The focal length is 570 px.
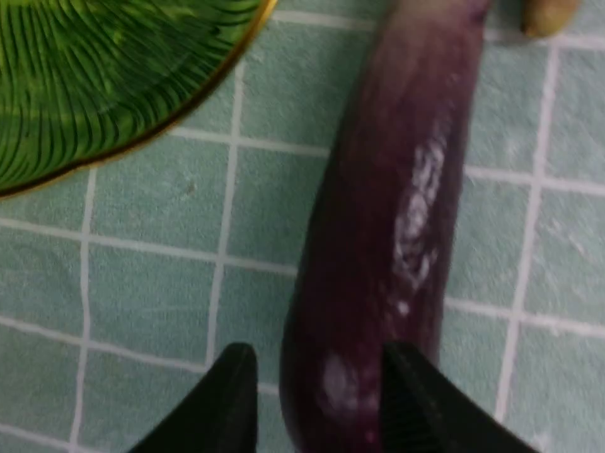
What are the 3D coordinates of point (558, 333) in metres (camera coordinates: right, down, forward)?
(0.079, 0.033, 0.177)

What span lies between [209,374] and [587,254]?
0.128 meters

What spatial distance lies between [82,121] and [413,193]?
122 mm

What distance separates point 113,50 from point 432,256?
0.132m

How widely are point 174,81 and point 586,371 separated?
16.1 centimetres

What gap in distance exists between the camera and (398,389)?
0.320 ft

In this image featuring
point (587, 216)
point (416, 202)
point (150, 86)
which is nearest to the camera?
point (416, 202)

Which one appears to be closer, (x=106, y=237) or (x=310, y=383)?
(x=310, y=383)

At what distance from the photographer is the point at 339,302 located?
0.486 ft

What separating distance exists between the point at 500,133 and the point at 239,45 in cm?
8.8

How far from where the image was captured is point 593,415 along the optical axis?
0.575ft

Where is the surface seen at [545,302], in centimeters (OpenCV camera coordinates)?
(7.5, 2.4, 17.7)

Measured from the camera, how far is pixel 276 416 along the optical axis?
0.644 feet

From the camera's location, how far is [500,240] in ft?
0.589

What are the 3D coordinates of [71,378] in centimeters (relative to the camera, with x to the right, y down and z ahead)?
(-8.6, 5.7, 21.1)

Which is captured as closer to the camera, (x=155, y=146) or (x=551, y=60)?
(x=551, y=60)

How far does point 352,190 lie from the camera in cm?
15.1

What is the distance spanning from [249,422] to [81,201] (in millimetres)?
130

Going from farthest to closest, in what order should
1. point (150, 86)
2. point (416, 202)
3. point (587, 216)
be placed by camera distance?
point (150, 86) → point (587, 216) → point (416, 202)

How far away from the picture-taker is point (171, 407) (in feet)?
0.669

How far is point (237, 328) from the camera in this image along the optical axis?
0.198 meters

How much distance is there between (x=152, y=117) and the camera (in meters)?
0.197

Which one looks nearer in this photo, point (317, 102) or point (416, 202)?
point (416, 202)
